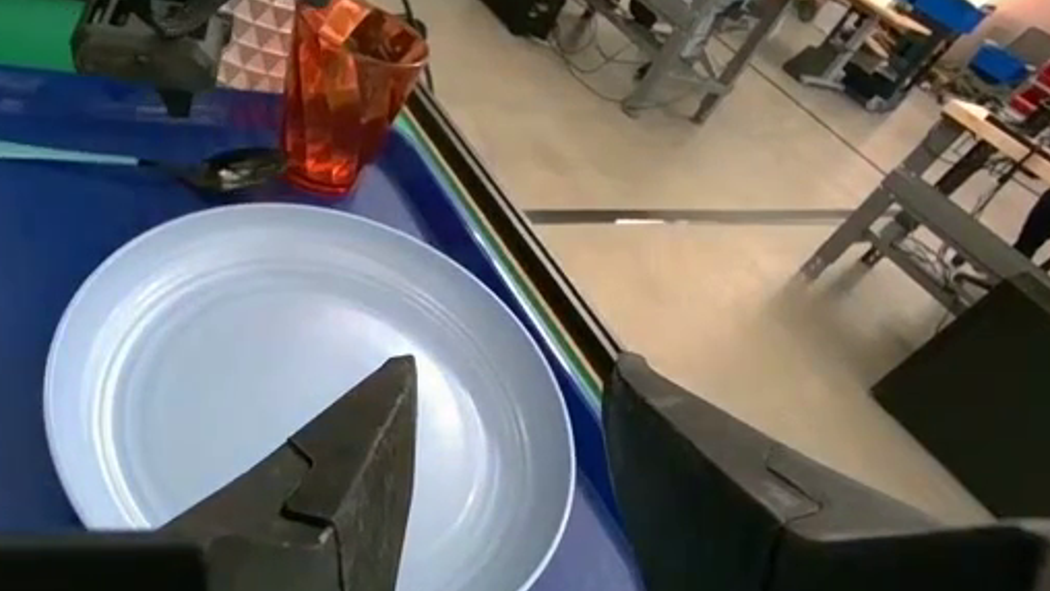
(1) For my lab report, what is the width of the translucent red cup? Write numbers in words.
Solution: Three inches
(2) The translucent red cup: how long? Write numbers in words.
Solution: Five inches
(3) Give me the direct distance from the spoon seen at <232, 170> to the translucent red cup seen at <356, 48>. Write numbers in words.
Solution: Five inches
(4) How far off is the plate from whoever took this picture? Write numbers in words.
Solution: Fourteen inches
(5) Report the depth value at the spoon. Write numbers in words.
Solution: Seventeen inches
